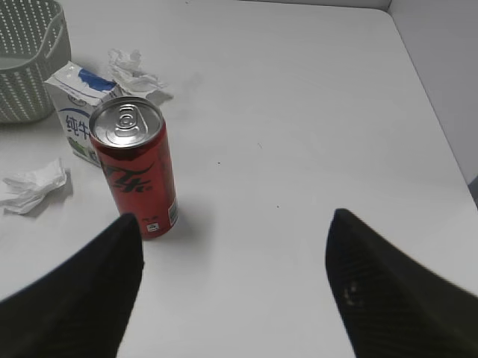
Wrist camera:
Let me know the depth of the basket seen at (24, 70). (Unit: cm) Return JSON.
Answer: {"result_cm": 38.1}
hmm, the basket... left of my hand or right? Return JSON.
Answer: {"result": "left"}
